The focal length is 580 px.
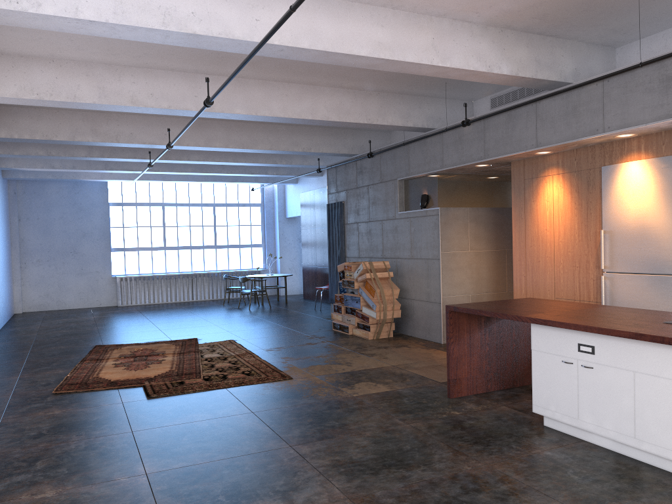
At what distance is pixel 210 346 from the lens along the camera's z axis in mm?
9377

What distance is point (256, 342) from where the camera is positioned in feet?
32.0

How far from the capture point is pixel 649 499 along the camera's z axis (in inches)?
141

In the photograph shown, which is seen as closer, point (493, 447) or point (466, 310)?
point (493, 447)

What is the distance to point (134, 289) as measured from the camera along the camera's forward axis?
1691 cm

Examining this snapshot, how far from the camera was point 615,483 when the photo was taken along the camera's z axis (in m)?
3.81

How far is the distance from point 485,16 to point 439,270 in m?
4.06

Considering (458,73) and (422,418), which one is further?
(458,73)

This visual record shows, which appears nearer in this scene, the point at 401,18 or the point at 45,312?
the point at 401,18

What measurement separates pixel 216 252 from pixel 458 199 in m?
10.7

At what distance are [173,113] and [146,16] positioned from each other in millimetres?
3235

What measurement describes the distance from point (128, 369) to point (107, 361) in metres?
0.84

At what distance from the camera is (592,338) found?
14.6 feet

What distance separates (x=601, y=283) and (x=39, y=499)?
5936 mm

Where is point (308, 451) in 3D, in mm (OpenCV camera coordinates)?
(-407, 1469, 4561)

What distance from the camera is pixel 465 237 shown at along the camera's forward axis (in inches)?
366

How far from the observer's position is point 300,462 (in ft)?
14.3

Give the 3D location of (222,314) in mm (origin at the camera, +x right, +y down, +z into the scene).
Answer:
(-3340, 1194, 14076)

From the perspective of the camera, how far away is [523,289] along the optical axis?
8.16m

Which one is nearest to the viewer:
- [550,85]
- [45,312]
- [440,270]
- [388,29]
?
[388,29]

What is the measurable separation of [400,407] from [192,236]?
13.6 meters

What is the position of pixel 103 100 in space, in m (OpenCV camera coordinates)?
(-3.24, -2.07, 7.32)

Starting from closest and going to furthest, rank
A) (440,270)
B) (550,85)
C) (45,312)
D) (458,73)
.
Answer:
(458,73) < (550,85) < (440,270) < (45,312)
